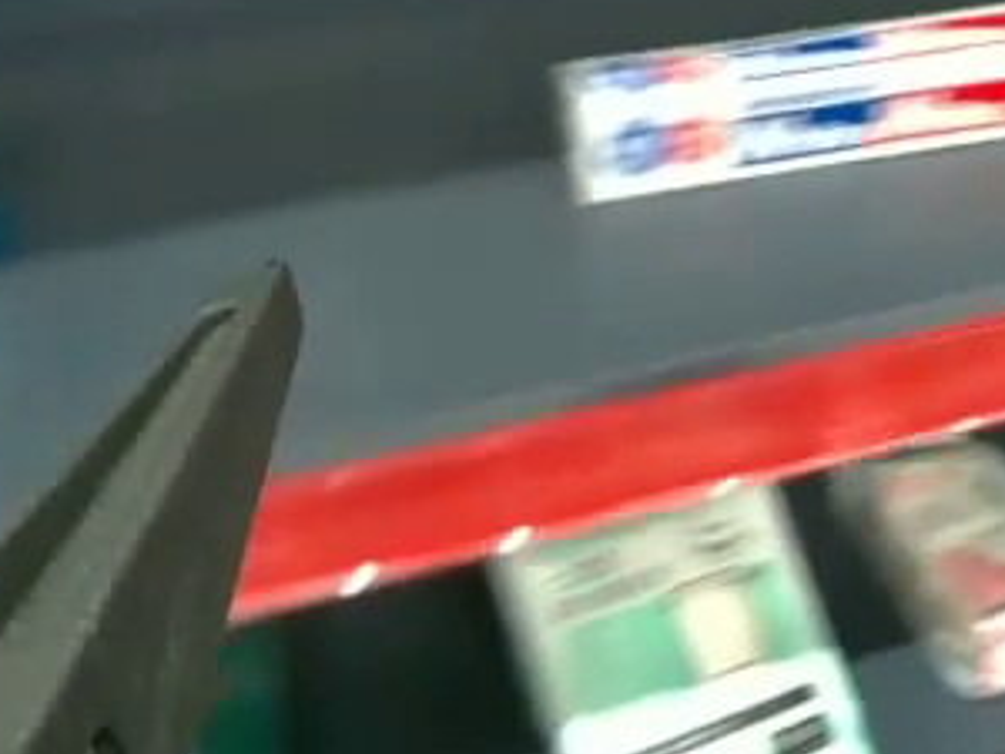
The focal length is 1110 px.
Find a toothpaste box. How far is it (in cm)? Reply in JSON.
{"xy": [708, 115], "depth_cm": 40.1}
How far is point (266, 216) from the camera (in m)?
0.418
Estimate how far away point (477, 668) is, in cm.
72.4
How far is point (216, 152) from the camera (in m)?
0.456
